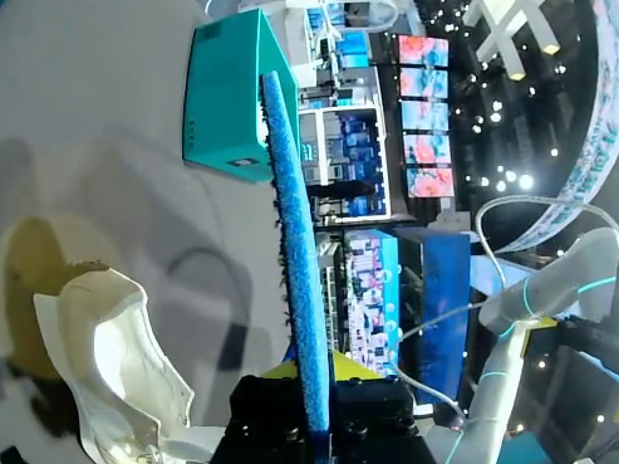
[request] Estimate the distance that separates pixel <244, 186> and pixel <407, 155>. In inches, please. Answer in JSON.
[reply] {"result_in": 243}
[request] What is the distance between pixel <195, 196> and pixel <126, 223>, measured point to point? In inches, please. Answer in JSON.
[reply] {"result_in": 7}
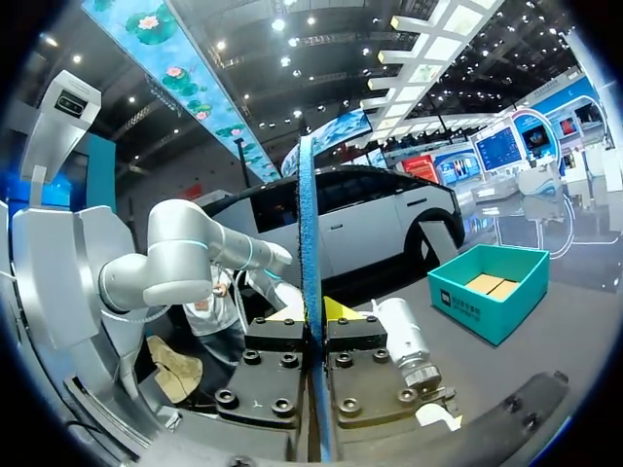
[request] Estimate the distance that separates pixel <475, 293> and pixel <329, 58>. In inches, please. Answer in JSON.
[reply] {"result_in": 237}
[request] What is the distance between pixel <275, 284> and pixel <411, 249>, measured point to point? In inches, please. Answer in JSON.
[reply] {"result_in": 97}
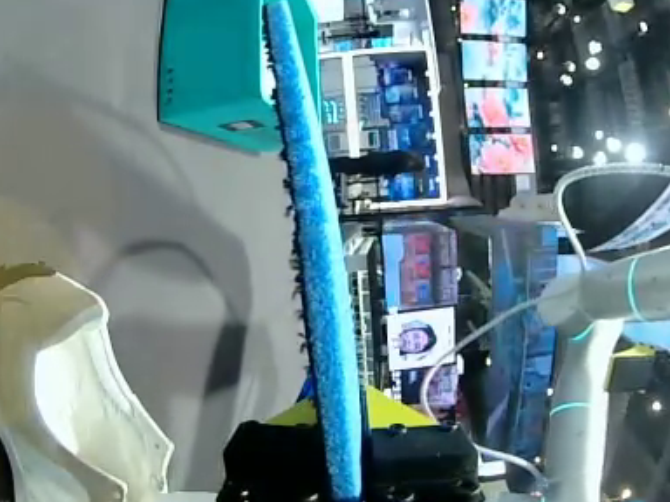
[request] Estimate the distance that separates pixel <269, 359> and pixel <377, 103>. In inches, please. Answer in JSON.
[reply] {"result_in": 239}
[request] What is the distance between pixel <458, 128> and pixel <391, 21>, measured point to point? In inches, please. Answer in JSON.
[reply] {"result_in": 92}
